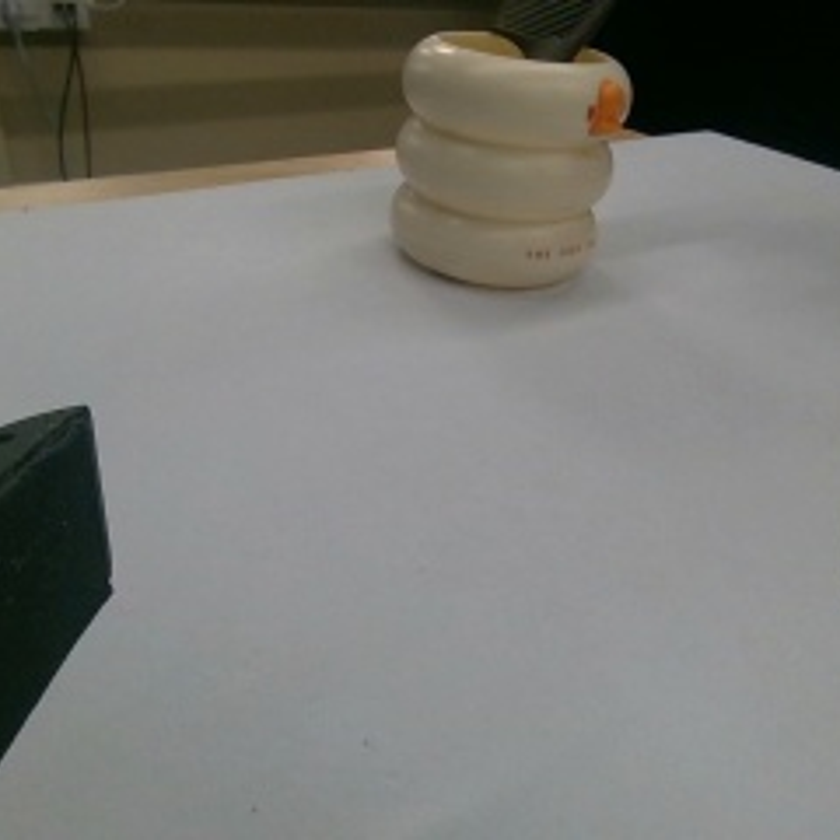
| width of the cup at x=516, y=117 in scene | 9 cm |
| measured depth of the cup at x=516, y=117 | 31 cm |
